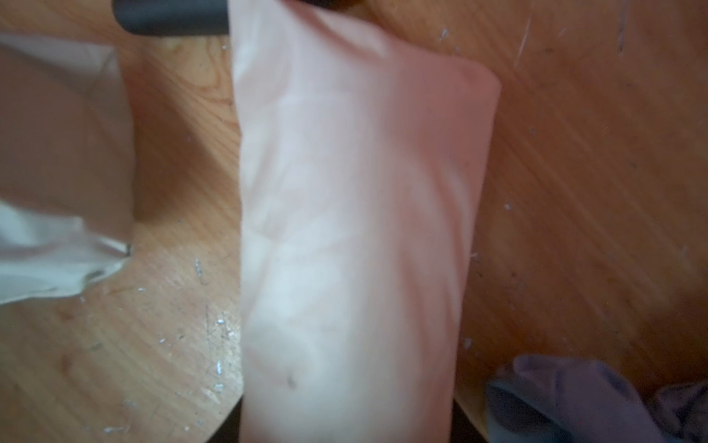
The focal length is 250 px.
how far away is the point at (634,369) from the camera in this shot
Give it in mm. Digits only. 100
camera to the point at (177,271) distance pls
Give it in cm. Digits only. 10.2
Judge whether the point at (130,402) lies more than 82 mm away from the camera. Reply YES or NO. YES.
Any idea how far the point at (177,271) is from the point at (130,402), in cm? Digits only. 5.7
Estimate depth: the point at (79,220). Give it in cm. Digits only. 6.8
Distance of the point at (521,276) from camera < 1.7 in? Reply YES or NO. NO.
